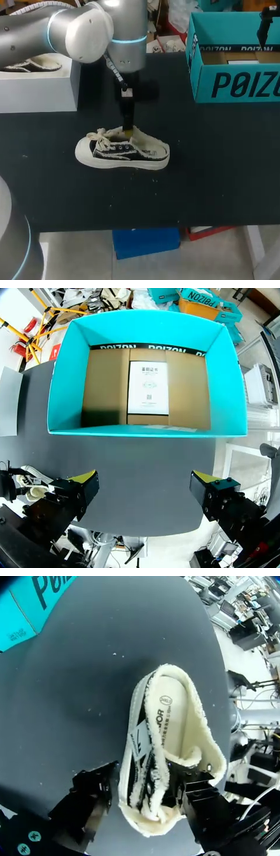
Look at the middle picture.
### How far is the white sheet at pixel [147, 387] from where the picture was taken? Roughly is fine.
35 centimetres.

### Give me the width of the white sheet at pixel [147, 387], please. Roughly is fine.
11 centimetres.

